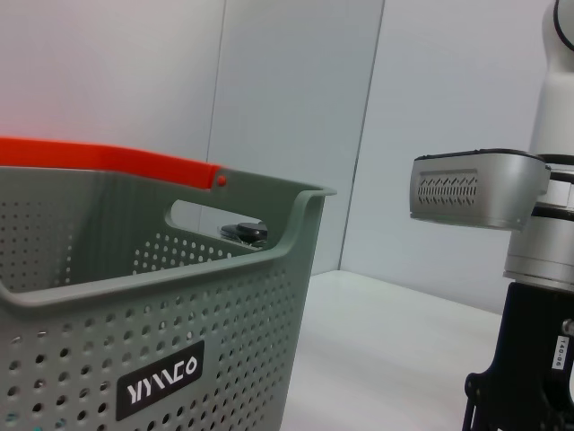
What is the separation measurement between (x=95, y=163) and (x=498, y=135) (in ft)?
2.030

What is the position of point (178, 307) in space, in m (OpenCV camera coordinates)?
(-0.050, 0.043, 0.266)

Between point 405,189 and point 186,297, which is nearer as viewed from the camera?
point 186,297

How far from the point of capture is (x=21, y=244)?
46.2 cm

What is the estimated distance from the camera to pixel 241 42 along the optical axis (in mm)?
658

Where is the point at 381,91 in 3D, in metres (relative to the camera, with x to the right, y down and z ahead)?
(0.171, -0.218, 0.933)

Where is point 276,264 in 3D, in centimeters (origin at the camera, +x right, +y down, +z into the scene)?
(-0.3, 2.8, 34.2)

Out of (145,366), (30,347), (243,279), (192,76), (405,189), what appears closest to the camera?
(30,347)

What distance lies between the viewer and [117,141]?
1.797 ft

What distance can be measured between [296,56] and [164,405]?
22.86 inches

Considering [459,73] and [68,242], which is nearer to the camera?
[68,242]

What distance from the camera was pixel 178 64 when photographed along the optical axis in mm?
589

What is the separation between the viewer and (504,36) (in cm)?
83.3

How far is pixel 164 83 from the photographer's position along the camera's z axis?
0.580 m

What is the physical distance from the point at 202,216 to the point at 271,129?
162mm

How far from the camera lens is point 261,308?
0.338m

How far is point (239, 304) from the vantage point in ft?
1.036

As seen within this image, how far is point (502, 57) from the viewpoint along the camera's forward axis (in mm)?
837

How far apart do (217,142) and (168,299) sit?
0.431m

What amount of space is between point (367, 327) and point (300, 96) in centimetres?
33.5

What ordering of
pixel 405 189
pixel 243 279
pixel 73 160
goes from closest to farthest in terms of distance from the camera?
1. pixel 243 279
2. pixel 73 160
3. pixel 405 189

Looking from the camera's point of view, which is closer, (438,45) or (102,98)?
(102,98)

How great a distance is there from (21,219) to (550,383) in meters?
0.407
